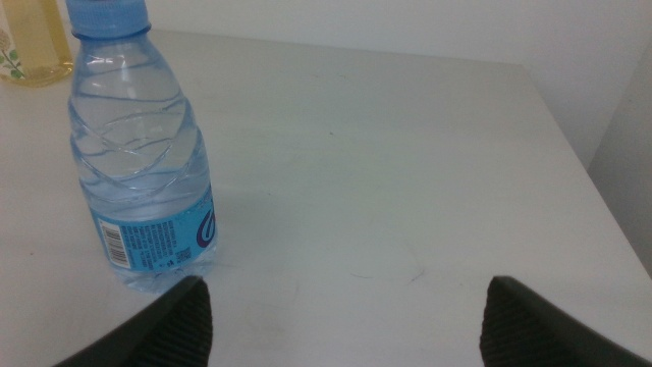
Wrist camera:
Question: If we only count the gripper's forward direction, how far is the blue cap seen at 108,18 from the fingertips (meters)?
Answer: 0.096

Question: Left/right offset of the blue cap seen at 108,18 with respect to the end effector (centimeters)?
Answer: left: 9.4

